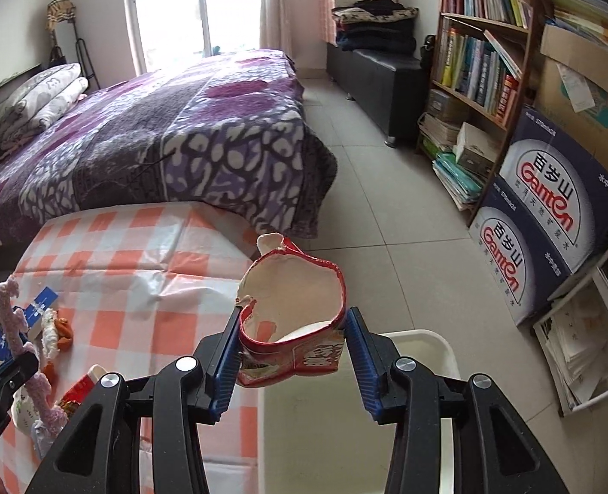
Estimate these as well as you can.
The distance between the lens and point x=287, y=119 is 47.7 cm.
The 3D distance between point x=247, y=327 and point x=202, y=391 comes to 4.4 cm.
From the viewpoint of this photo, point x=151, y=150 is 43.7 cm away.
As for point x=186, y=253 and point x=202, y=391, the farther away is point x=186, y=253.
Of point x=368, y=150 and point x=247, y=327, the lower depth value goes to point x=247, y=327.
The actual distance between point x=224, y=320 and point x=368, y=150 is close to 101.0 cm.
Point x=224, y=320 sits 29.6 cm from the camera.
